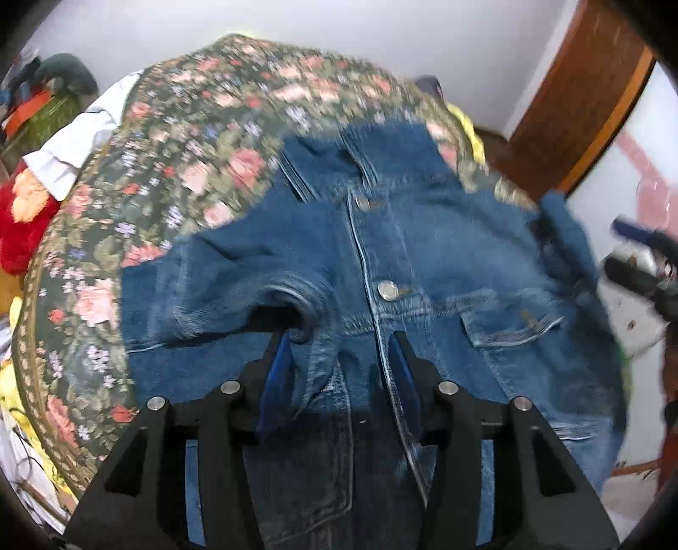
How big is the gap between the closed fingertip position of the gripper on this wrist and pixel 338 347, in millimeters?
41

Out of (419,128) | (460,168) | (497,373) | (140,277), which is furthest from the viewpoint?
(460,168)

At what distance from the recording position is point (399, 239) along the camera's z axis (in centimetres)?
21.9

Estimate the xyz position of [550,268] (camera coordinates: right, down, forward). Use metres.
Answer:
(0.254, -0.004, 0.241)

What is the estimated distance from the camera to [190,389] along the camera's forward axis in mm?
157

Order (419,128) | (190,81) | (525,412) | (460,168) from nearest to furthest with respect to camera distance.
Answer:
1. (525,412)
2. (419,128)
3. (460,168)
4. (190,81)

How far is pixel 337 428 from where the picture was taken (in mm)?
141

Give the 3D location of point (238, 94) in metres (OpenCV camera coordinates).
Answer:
(-0.202, -0.351, 0.397)

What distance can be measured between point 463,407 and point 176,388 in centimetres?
19.7

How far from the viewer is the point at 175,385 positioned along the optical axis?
0.528 feet

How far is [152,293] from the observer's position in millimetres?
198

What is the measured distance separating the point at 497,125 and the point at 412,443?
2370 millimetres

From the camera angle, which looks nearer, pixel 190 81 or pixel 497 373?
pixel 497 373

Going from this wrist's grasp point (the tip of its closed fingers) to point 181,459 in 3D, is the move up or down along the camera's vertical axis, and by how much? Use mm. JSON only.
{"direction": "down", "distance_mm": 21}

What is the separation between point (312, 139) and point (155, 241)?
0.691 feet

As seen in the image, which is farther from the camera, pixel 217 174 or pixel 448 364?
pixel 217 174

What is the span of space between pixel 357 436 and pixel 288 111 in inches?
13.86

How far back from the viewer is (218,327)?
0.590 ft

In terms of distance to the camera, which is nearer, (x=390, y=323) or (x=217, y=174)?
(x=390, y=323)

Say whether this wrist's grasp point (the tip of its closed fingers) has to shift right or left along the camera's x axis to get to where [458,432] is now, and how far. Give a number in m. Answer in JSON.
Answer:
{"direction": "right", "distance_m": 0.031}

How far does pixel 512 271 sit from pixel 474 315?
82 millimetres

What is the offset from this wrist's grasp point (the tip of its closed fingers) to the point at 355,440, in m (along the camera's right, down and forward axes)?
(0.009, 0.066, 0.003)

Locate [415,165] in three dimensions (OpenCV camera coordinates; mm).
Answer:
(81, -116, 258)

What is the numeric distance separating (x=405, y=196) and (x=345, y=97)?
0.607 feet

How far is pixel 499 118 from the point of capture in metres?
1.561

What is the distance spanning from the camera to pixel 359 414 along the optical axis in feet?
0.469

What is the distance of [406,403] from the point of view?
0.080m
